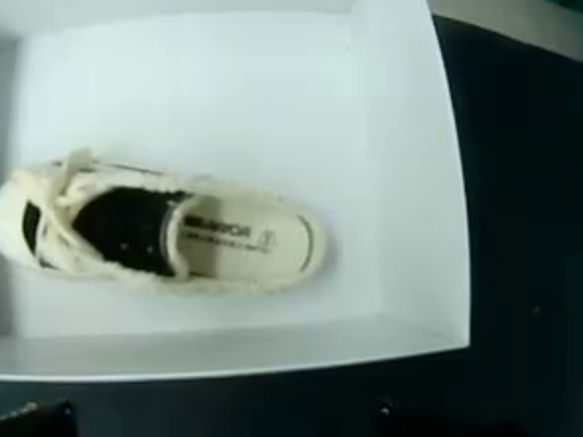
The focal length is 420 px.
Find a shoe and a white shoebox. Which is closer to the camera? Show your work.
Shoe: pixel (79, 215), depth ~ 27.6 cm
White shoebox: pixel (255, 48), depth ~ 34.0 cm
Depths: 27.6 < 34.0
Closer: shoe
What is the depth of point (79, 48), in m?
0.336
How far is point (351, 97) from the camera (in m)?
0.343
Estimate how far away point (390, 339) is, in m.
0.245
